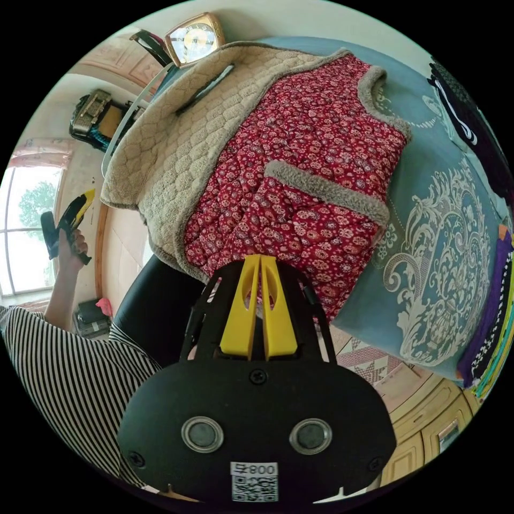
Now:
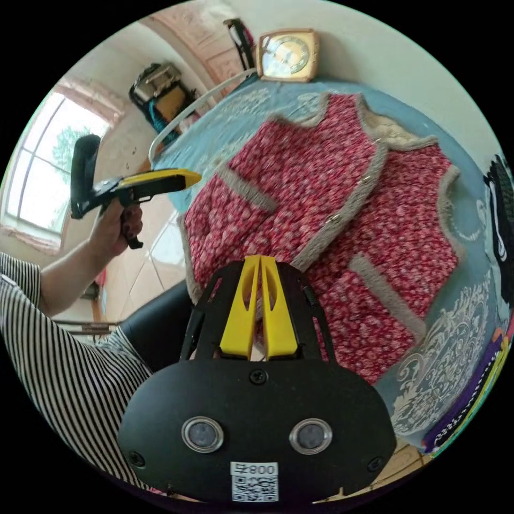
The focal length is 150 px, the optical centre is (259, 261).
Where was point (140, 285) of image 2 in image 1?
hidden
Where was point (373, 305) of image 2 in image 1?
[298, 198]
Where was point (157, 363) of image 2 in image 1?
[143, 335]
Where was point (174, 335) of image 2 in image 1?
[151, 305]
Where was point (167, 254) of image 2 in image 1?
hidden
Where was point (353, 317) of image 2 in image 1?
[281, 218]
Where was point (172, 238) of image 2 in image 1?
hidden
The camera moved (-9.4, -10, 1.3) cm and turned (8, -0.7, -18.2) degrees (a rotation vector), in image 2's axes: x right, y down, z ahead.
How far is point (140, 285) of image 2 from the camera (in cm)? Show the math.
Match in image 1: hidden, so can't triangulate
Depth by eye ≈ 131.0 cm
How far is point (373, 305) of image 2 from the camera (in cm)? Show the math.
Match in image 1: (298, 198)
Lens distortion: too large to triangulate
Depth by eye ≈ 17.5 cm
